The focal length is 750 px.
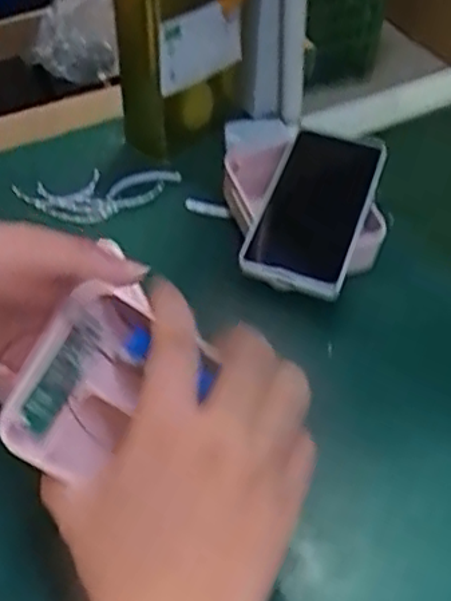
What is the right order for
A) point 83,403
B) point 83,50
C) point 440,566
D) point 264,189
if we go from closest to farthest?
1. point 83,403
2. point 440,566
3. point 264,189
4. point 83,50

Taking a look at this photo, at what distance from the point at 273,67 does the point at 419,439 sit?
38.0cm

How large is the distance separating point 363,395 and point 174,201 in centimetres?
24.7

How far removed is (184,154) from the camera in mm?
752

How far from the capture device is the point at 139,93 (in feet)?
2.241

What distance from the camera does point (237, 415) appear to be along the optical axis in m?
0.342

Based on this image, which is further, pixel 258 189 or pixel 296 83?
pixel 296 83

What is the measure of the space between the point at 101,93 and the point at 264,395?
1.333 metres

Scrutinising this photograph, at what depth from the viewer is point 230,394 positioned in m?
0.344

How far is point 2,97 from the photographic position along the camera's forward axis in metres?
1.621

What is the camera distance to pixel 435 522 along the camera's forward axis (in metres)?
0.484

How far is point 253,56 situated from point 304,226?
0.188m

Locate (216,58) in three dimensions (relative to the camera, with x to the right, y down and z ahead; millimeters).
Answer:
(-9, -220, 687)

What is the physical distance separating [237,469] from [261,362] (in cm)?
5.1

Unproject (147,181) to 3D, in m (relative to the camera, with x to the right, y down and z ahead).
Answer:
(-0.071, -0.109, 0.687)

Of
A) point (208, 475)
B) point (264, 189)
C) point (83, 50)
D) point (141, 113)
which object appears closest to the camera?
point (208, 475)

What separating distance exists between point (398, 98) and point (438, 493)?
1.854ft

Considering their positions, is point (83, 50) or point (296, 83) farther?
point (83, 50)

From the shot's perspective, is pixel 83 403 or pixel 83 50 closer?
pixel 83 403

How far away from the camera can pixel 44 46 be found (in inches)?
62.87

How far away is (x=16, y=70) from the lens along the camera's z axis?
1662mm

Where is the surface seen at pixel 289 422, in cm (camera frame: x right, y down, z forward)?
(3.0, 5.7, 35.4)

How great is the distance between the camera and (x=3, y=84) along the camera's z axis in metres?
1.645
